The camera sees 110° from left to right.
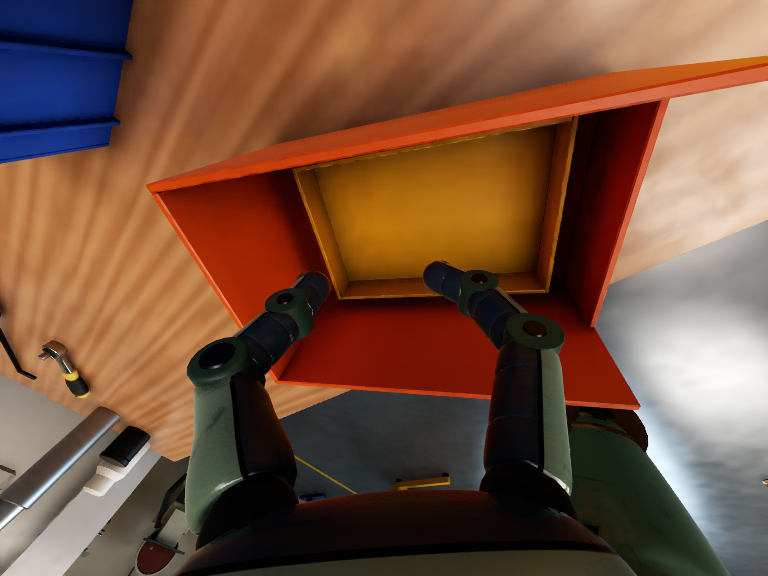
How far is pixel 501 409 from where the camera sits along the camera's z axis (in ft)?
0.154

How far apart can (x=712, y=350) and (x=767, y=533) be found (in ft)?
7.379

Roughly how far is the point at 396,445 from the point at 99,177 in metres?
2.722

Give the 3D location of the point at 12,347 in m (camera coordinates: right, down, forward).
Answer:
(-0.813, 0.130, 0.591)

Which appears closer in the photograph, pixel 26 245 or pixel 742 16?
pixel 742 16

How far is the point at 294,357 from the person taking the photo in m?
0.223

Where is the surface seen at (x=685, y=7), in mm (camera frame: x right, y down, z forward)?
(154, -144, 138)

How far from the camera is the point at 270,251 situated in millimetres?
202

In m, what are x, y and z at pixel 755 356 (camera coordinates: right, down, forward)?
(1.695, 0.313, 1.233)

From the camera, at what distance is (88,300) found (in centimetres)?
41.7

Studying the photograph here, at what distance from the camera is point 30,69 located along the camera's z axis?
16.8 centimetres

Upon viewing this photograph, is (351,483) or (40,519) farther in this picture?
(351,483)

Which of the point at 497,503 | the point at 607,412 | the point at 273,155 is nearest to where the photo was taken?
the point at 497,503

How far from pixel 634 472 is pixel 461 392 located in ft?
0.779

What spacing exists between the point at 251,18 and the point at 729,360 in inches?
82.60

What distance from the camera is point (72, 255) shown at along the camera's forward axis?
360 mm

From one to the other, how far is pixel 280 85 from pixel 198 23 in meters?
0.063

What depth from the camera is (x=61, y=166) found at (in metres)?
0.279

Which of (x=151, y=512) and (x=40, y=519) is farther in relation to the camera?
(x=151, y=512)

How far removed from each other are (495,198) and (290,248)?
0.550 feet

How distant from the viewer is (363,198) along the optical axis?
0.225 meters

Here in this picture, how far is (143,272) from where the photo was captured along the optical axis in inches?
13.80

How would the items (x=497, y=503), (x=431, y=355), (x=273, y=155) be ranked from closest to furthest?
(x=497, y=503) < (x=273, y=155) < (x=431, y=355)
